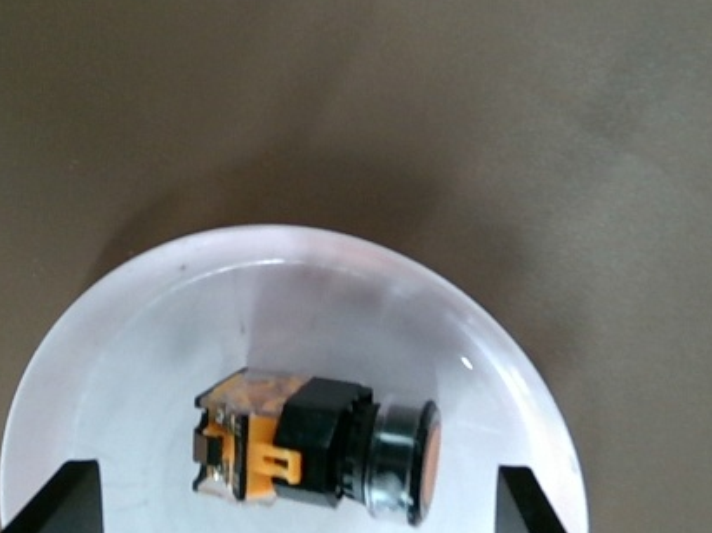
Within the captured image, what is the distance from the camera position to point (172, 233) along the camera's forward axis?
221 millimetres

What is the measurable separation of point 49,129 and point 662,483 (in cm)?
22.9

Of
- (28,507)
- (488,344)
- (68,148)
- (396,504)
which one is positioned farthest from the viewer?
(68,148)

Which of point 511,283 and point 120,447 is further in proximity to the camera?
point 120,447

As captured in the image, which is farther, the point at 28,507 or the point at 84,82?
the point at 84,82

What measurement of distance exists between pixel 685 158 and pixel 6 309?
228 millimetres

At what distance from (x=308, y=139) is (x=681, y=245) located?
0.12m

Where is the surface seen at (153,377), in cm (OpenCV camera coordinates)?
(-6.8, 3.7, 22.6)

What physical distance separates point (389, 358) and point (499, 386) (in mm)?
34

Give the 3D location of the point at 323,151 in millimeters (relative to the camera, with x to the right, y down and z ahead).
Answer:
(-10, -36, 211)

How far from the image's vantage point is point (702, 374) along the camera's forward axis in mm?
206

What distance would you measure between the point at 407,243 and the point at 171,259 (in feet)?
0.24

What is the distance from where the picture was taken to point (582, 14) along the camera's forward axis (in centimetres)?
19.5

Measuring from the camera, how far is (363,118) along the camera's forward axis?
0.681 feet

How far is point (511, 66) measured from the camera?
0.20m

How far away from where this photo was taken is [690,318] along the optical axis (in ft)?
0.67

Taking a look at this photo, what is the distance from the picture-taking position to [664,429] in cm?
21.0

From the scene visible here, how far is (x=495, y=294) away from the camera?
0.21 m

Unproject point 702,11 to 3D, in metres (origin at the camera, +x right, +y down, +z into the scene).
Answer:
(0.100, -0.074, 0.190)

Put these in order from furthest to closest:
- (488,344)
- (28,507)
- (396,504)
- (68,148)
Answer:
1. (68,148)
2. (488,344)
3. (396,504)
4. (28,507)

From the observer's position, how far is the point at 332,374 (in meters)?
0.22

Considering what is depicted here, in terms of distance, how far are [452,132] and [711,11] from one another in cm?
8.1
